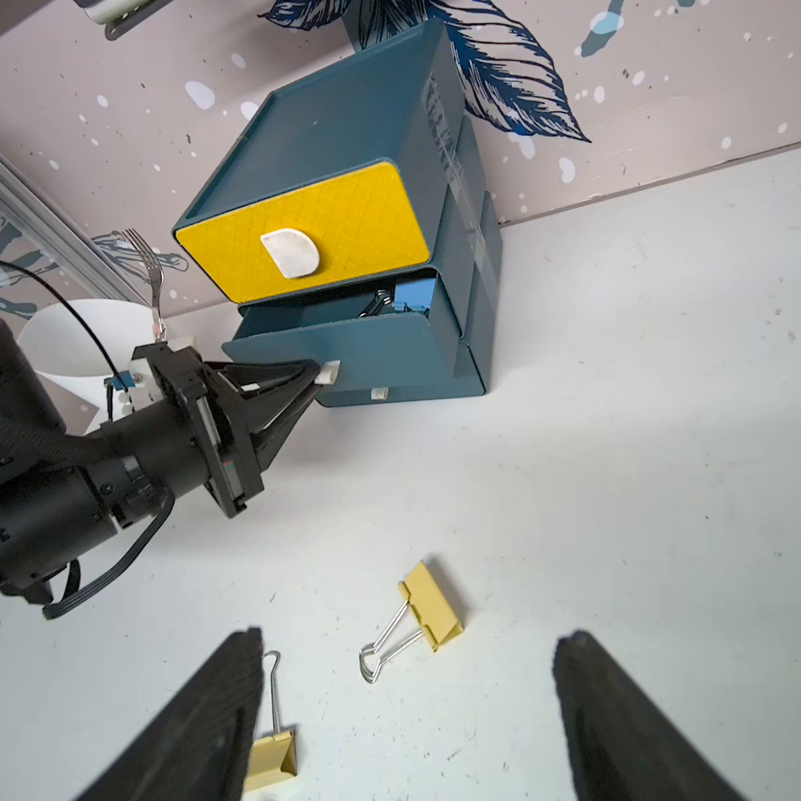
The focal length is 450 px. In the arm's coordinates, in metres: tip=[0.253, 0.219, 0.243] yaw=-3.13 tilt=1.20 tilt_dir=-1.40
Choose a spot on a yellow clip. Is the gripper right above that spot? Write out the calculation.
Yellow clip: pixel (422, 596)
Spot straight below the gripper: (556, 752)
Gap right in the picture ≈ -0.076 m
Gap up in the picture ≈ 0.085 m
Picture right, in the arm's axes = (cos(yaw), sin(yaw)) = (cos(-3.13), sin(-3.13)) = (-1.000, -0.012)
Picture up, in the arm's axes = (-sin(yaw), cos(yaw)) = (0.012, -1.000)
Move = gap right × picture right + gap up × picture up = -0.076 × (-1.000, -0.012) + 0.085 × (0.012, -1.000) = (0.077, -0.084) m
Target = tip + move = (0.253, 0.219) + (0.077, -0.084) = (0.330, 0.135) m
Length of the move = √(0.077² + (-0.084)²) = 0.114 m
Lined up (within 0.02 m)? 0.114 ≥ 0.02, so no
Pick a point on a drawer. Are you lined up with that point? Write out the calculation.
Drawer: pixel (329, 168)
Spot straight below the gripper: (556, 752)
Gap right in the picture ≈ -0.058 m
Gap up in the picture ≈ 0.263 m
Picture right, in the arm's axes = (cos(yaw), sin(yaw)) = (cos(-3.13), sin(-3.13)) = (-1.000, -0.012)
Picture up, in the arm's axes = (-sin(yaw), cos(yaw)) = (0.012, -1.000)
Move = gap right × picture right + gap up × picture up = -0.058 × (-1.000, -0.012) + 0.263 × (0.012, -1.000) = (0.061, -0.262) m
Target = tip + move = (0.253, 0.219) + (0.061, -0.262) = (0.314, -0.043) m
Length of the move = √(0.061² + (-0.262)²) = 0.269 m
Lined up (within 0.02 m)? 0.269 ≥ 0.02, so no
